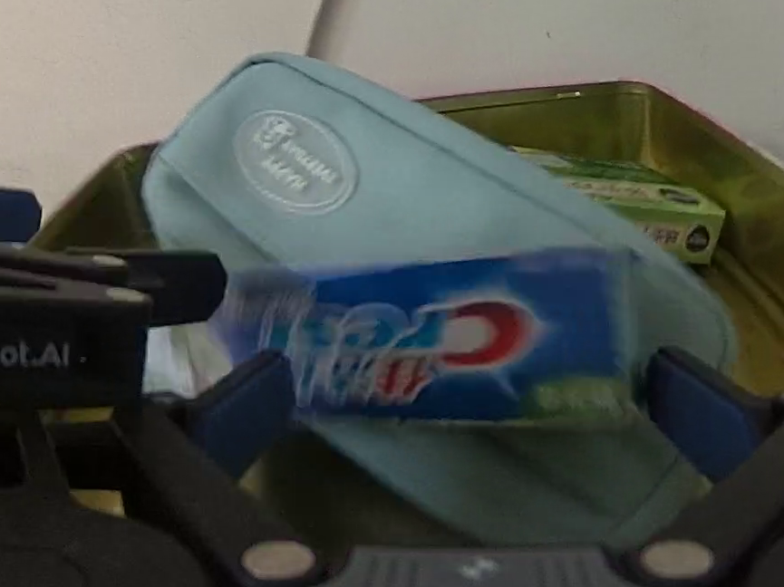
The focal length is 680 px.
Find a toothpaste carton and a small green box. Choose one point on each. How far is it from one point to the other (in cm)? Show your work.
Toothpaste carton: at (518, 338), depth ≈ 13.1 cm
Small green box: at (675, 215), depth ≈ 29.6 cm
Gap across the image ≈ 8.4 cm
Depth gap = 29.6 - 13.1 = 16.5 cm
Total distance = √(gap across the image² + depth gap²) = √(8.4² + 16.5²) = 18.5 cm
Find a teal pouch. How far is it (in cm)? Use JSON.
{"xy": [303, 162], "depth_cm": 23.1}
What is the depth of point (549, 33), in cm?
41.5
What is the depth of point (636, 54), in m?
0.426
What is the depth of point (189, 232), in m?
0.228
